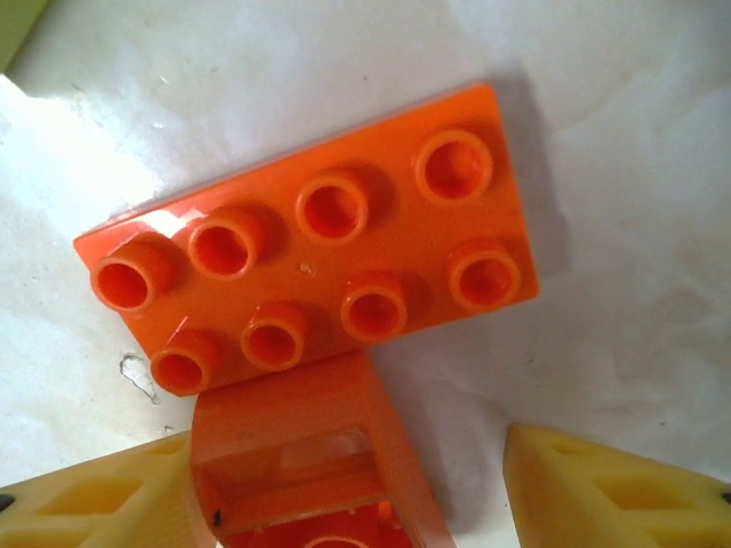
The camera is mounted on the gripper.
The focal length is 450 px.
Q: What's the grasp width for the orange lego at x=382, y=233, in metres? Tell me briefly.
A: The width across the orange lego at x=382, y=233 works out to 0.031 meters.
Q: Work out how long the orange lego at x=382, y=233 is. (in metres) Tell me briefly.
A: The true length of the orange lego at x=382, y=233, not its pixel size, is 0.062 meters.
